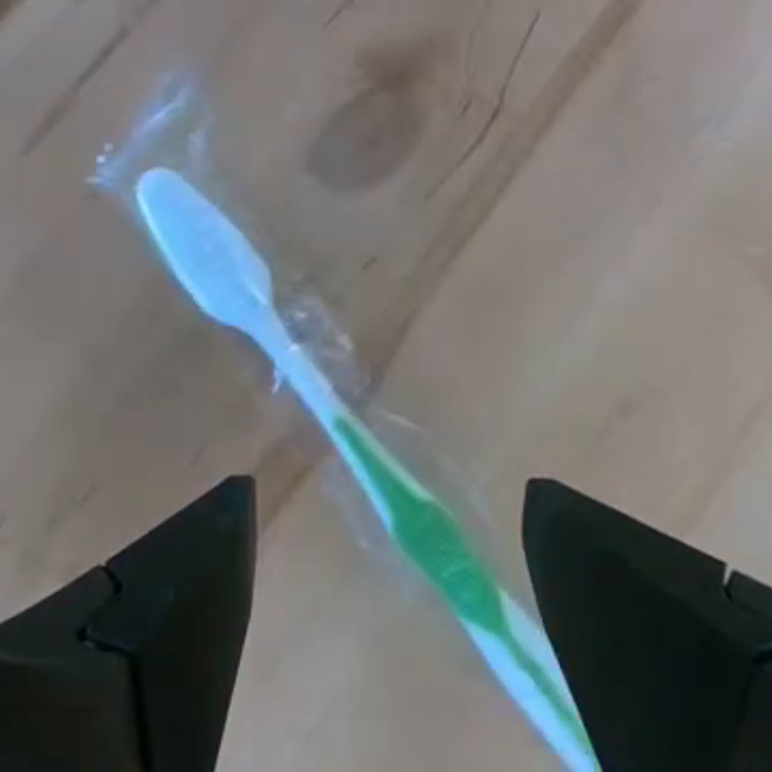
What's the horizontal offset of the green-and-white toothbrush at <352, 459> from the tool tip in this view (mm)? Left 4 millimeters
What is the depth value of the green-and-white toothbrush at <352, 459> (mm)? Roughly 147 millimeters
